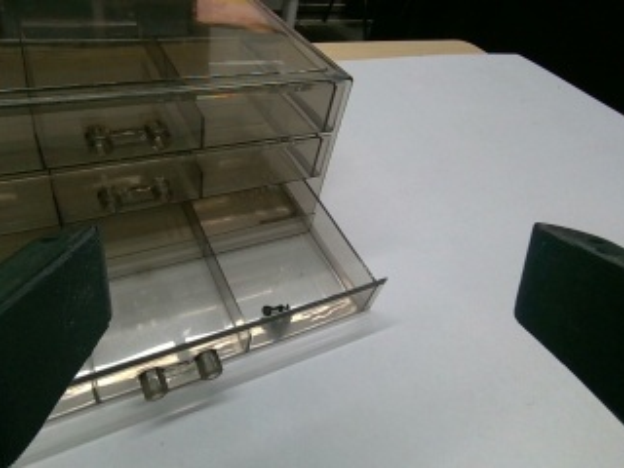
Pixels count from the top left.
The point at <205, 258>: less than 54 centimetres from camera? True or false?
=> true
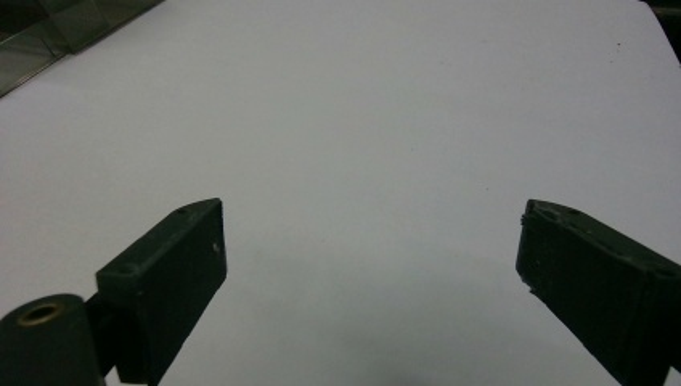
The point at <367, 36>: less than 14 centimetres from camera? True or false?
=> false
